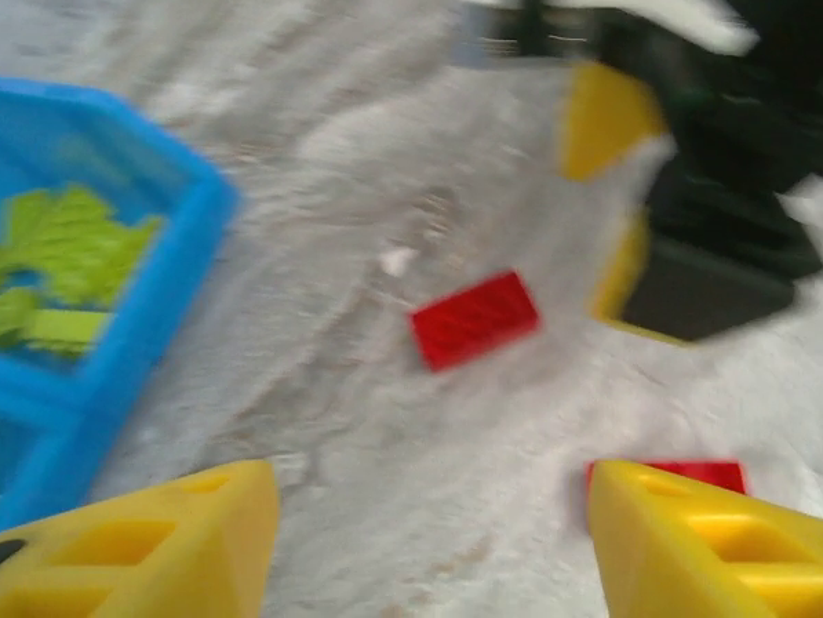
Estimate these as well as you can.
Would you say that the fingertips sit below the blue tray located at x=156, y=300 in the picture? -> Yes.
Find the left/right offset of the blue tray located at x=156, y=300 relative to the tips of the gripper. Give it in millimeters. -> Roughly 154mm left for the blue tray located at x=156, y=300.
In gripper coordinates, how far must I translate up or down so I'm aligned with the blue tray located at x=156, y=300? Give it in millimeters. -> For the arm to point straight at the blue tray located at x=156, y=300, its up/down shift in the gripper frame is 65mm down.
